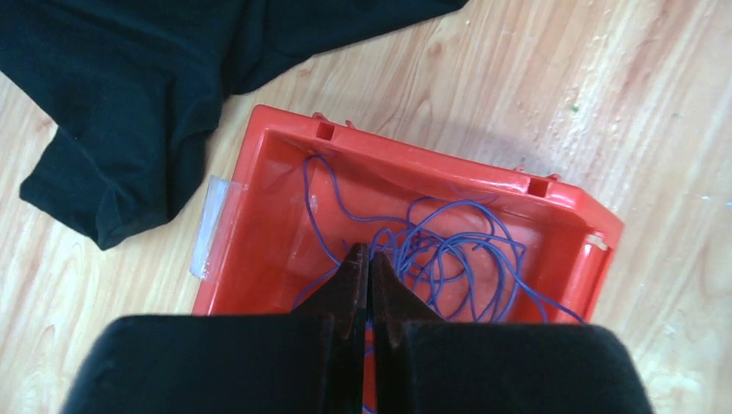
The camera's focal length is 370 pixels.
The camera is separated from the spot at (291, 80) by 24.0 centimeters.
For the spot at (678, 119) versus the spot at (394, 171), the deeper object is the spot at (678, 119).
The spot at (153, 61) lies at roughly 18.3 centimeters from the camera.
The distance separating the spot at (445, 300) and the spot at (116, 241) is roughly 20.6 centimeters.
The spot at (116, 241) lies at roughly 23.0 centimeters from the camera.
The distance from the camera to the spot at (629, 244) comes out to 21.0 centimeters.
